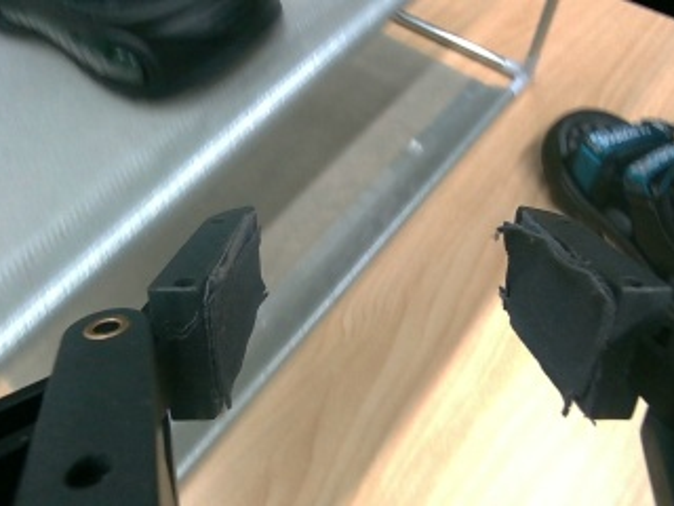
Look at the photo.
The additional distance from the camera to the point at <512, 384>, beyond the point at <571, 340>, is 199 mm.
Weighing the point at <348, 435> against the point at <479, 70> for camera distance, the nearer is the point at <348, 435>.
The scene depth at the point at <540, 66> is 406 mm.
Along the camera's viewing axis, the point at <472, 422> is 276 mm out.
The scene depth at the point at <399, 51> is 425 mm.
